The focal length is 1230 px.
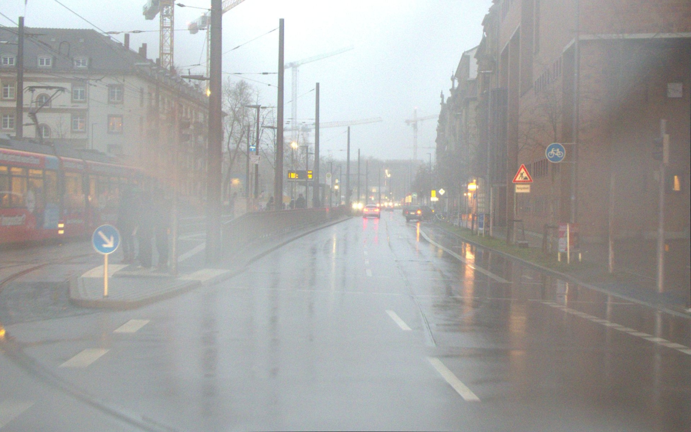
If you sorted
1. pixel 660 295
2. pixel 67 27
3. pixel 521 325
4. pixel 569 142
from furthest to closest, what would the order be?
1. pixel 521 325
2. pixel 569 142
3. pixel 660 295
4. pixel 67 27

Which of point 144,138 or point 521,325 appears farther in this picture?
point 521,325

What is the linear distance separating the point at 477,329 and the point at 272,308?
32.0 m

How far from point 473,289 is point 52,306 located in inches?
1309

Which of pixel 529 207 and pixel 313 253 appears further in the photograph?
pixel 529 207

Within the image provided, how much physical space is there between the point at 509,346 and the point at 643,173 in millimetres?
11479

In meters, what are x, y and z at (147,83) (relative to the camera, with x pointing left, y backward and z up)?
(2.80, -17.62, 1.82)

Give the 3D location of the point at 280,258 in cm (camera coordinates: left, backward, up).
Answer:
(90, -1792, -67)

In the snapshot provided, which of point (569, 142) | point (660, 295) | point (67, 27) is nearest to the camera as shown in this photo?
point (67, 27)

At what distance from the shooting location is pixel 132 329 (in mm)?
17610

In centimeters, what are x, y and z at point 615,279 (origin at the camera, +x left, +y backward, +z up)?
(-670, -3032, -166)

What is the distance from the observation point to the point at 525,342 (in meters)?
49.1

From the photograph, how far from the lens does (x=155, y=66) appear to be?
17.6 m

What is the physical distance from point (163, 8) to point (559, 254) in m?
25.0

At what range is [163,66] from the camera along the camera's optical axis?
17.7 m

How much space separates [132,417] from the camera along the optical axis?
17449 mm

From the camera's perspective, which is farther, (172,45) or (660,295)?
(660,295)

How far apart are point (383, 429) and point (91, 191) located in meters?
10.1

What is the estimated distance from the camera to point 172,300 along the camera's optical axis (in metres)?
17.8

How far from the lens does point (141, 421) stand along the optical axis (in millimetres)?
17425

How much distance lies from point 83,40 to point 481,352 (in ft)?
111

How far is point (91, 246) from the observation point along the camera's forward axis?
1761cm

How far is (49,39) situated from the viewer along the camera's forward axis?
57.1ft
